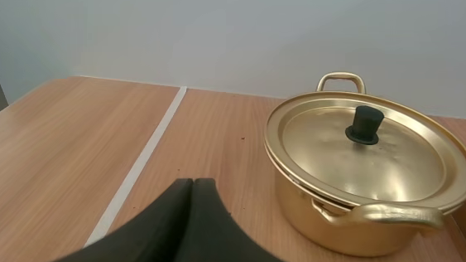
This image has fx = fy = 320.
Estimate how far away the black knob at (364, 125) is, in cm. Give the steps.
Actual span: about 3.1 cm
Edges: (359, 142), (371, 107)
Apparent span = sqrt((371 - 359)^2 + (142 - 107)^2) = 37 px
Distance from the camera = focal length * actual span / apparent span = 320 * 3.1 / 37 = 26.8 cm
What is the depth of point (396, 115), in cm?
32.0
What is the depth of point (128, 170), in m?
0.340
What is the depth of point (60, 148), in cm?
36.3
